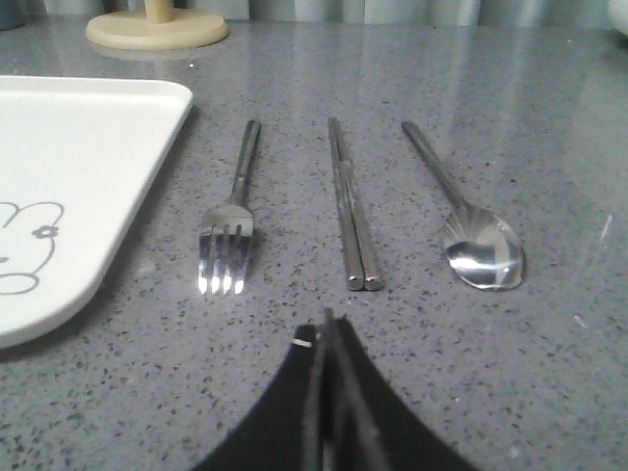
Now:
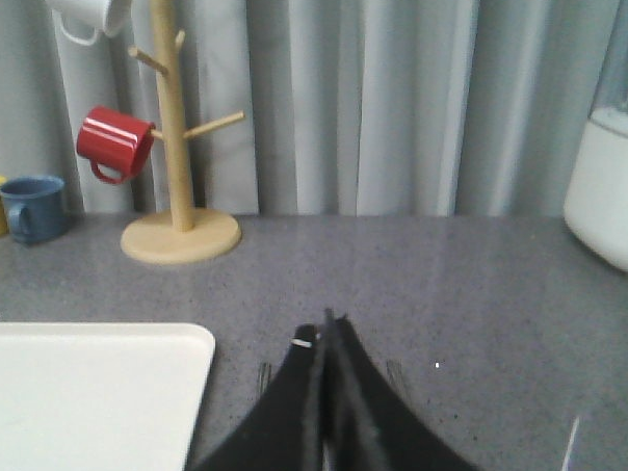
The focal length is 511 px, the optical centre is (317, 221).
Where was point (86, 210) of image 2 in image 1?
[48, 10]
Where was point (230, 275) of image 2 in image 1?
[214, 59]
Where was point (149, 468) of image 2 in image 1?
[106, 194]
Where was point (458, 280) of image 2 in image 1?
[484, 69]
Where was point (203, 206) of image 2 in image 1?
[183, 7]
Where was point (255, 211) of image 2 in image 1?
[245, 17]
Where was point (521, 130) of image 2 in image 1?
out of view
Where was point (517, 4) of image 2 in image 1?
out of view
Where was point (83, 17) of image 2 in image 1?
out of view
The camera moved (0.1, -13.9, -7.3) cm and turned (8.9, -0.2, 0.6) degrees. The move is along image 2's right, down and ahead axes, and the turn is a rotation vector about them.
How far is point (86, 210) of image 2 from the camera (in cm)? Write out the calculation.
In image 1: (48, 10)
Lens distortion: small
With the camera's turn undone = (48, 10) rotated by (-8.9, 0.2, -0.6) degrees = (62, 101)
Shift in y = 101 - 210 = -109 px
Pixels from centre = 101 - 221 = -120 px
Depth = (focal length · move down - pixels from centre · move ahead) / shift = (511 · (-13.9) - (-120) · (-7.3)) / (-109) = (-7102.9 - 876) / (-109) = -7978.9 / (-109) = 73.2 cm
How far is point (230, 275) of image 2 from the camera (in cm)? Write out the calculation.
In image 1: (214, 59)
Lens distortion: small
With the camera's turn undone = (214, 59) rotated by (-8.9, 0.2, -0.6) degrees = (218, 144)
Shift in y = 144 - 275 = -131 px
Pixels from centre = 144 - 221 = -77 px
Depth = (focal length · move down - pixels from centre · move ahead) / shift = (511 · (-13.9) - (-77) · (-7.3)) / (-131) = (-7102.9 - 562.1) / (-131) = -7665 / (-131) = 58.5 cm
